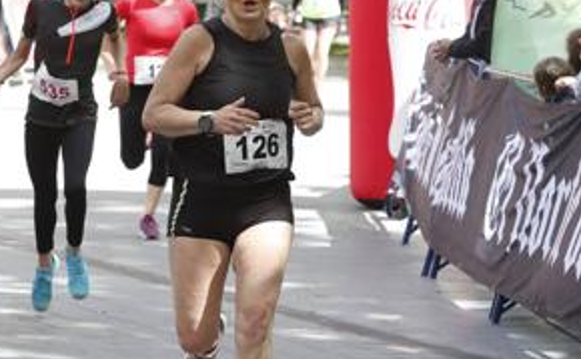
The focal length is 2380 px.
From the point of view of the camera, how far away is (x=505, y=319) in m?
11.2

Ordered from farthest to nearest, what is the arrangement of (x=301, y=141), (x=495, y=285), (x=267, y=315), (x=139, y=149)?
(x=301, y=141)
(x=139, y=149)
(x=495, y=285)
(x=267, y=315)

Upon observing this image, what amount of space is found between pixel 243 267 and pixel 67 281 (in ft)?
14.9

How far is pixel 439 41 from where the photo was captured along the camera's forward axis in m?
14.2

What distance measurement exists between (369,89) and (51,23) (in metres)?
4.65

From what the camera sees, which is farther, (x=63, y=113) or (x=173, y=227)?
(x=63, y=113)

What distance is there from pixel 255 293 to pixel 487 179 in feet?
14.0

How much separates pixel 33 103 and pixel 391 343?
7.38 ft

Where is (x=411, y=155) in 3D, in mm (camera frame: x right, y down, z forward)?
(712, -142, 13994)

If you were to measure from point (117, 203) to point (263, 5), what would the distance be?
8685 millimetres

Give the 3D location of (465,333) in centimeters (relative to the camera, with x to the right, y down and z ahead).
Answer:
(79, 69, 1076)

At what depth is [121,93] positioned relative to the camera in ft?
33.7

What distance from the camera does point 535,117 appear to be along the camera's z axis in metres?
10.9

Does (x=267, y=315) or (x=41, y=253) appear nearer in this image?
(x=267, y=315)

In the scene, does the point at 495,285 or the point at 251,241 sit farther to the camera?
the point at 495,285

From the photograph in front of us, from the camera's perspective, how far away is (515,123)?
11.3m

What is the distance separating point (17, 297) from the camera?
11675mm

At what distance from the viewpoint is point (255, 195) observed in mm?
7762

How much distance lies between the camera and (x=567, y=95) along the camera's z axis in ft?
37.1

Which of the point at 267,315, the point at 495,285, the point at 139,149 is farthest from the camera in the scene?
the point at 139,149

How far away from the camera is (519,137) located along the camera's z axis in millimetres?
11190

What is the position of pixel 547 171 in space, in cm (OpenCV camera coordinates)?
(114, -4, 1055)

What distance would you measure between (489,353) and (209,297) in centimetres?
267
